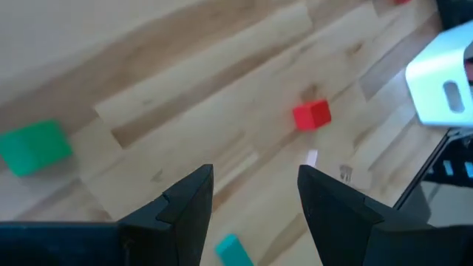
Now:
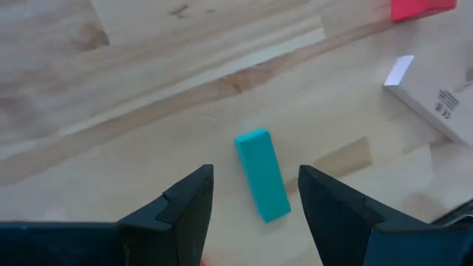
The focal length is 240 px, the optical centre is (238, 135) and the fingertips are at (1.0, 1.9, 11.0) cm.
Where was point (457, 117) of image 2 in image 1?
[355, 177]
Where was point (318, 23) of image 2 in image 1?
[252, 149]
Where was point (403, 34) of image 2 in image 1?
[308, 138]
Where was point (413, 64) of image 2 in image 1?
[319, 154]
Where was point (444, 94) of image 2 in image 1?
[343, 166]
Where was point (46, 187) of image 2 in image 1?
out of view
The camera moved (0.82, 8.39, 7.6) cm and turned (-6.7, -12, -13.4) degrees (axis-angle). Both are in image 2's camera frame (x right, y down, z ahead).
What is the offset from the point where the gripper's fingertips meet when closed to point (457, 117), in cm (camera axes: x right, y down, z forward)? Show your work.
In image 1: (355, 177)
Lens distortion: small
Corrected for the turn = (355, 177) rotated by (6.7, 12, 13.4) degrees = (410, 187)
Shift in y = 187 - 117 = 70 px
Pixels from centre = 187 - 135 = 52 px
Depth = (focal length * move down - pixels from centre * move ahead) / shift = (240 * 8.39 - 52 * 7.6) / 70 = (2013.6 - 395.2) / 70 = 1618.4 / 70 = 23.1 cm
Right of the camera: about 21.4 cm
Down from the camera: about -1.7 cm
From the fingertips = (right, down, depth) - fingertips = (21.4, -1.7, 23.1) - (1.0, 1.9, 11.0) = (20.4, -3.6, 12.1) cm
Is that point where the fingertips would close? no
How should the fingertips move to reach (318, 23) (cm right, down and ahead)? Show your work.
In image 1: (252, 149)
Lens distortion: small
Corrected for the turn = (252, 149) rotated by (6.7, 12, 13.4) degrees = (303, 130)
Shift in y = 130 - 23 = 107 px
Pixels from centre = 130 - 135 = -5 px
Depth = (focal length * move down - pixels from centre * move ahead) / shift = (240 * 8.39 - (-5) * 7.6) / 107 = (2013.6 - (-38)) / 107 = 2051.6 / 107 = 19.2 cm
Right of the camera = (x - centre x) * depth / focal length = (318 - 238) * 19.2 / 240 = 6.4 cm
Down from the camera = (y - centre y) * depth / focal length = (23 - 135) * 19.2 / 240 = -9.0 cm
From the fingertips = (right, down, depth) - fingertips = (6.4, -9.0, 19.2) - (1.0, 1.9, 11.0) = (5.4, -10.9, 8.2) cm
Is that point where the fingertips would close? no
